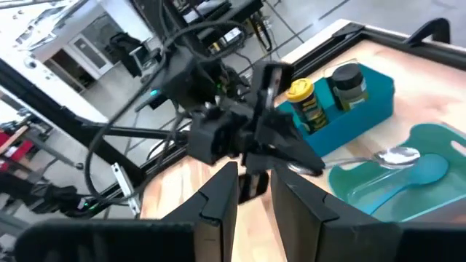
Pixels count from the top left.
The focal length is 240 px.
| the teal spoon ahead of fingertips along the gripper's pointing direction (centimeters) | 17.3 |
